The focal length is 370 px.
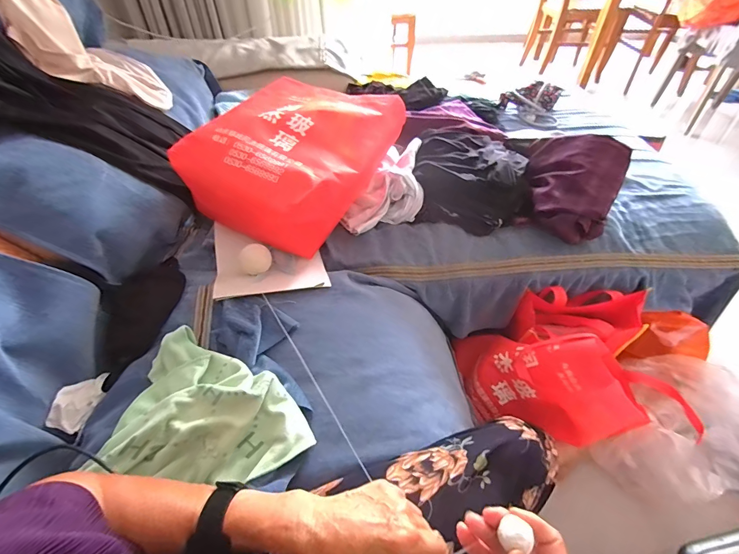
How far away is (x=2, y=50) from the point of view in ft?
2.253

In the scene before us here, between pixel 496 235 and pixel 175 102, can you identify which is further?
pixel 175 102

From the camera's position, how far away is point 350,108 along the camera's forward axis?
29.00 inches

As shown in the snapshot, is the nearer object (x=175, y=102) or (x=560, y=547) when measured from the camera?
(x=560, y=547)

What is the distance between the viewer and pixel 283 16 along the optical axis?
153.2 centimetres

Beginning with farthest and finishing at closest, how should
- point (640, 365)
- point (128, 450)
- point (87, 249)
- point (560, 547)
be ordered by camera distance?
1. point (640, 365)
2. point (87, 249)
3. point (128, 450)
4. point (560, 547)

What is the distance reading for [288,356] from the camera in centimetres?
55.5

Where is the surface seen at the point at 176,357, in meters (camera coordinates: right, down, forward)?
(-0.272, 0.114, 0.516)

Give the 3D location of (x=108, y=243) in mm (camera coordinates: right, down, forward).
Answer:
(-437, -55, 613)

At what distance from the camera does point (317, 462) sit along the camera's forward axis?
1.546 ft

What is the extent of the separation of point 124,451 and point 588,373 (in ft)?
2.225

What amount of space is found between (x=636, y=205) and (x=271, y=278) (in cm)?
81.6

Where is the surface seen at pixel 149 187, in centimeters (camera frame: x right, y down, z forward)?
(-41.6, -16.9, 69.2)

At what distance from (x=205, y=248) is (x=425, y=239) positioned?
431 millimetres

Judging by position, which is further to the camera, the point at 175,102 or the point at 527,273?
the point at 175,102

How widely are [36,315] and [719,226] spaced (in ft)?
4.174

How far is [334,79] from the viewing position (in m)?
1.220

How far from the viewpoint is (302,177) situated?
0.621 metres

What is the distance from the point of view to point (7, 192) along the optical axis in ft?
1.789

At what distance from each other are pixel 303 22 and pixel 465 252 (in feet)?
4.514

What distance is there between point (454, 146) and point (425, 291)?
1.183 ft

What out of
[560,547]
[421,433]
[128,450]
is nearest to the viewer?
[560,547]

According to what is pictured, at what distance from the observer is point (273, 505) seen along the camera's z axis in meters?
0.308
